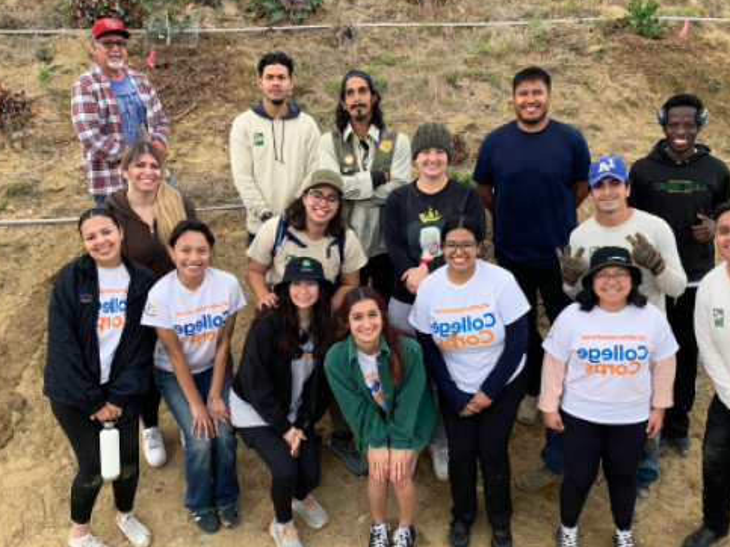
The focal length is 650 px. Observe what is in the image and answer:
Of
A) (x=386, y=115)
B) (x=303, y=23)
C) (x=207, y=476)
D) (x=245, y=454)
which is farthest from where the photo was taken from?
(x=303, y=23)

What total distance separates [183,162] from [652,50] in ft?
19.5

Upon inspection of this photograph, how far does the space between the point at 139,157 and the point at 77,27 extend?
533 cm

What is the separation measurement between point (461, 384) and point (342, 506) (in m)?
1.42

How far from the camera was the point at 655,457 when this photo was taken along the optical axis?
4.16 metres

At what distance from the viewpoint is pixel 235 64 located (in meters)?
8.24

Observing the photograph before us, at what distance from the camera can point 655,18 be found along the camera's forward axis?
8.37 metres

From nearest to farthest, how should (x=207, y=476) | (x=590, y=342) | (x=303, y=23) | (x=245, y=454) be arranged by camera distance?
(x=590, y=342)
(x=207, y=476)
(x=245, y=454)
(x=303, y=23)

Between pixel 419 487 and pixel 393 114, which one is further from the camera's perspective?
pixel 393 114

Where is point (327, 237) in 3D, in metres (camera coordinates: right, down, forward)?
(-0.24, -0.23, 4.21)

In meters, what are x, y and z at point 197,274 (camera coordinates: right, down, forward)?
(-0.99, 0.01, 3.91)

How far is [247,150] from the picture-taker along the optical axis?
4815 millimetres

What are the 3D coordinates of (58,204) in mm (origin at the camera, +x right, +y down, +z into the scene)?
(-3068, -687, 6663)

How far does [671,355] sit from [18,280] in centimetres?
551

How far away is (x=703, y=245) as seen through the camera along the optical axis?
13.8 feet

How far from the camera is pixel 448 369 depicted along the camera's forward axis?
12.6 ft

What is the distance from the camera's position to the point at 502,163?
14.2ft

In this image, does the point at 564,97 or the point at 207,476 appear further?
the point at 564,97

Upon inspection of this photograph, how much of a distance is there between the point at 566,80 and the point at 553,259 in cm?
448

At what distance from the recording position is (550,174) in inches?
167

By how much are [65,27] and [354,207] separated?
234 inches

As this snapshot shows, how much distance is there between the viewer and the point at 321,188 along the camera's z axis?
4005mm

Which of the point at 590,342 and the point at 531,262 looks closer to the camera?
the point at 590,342
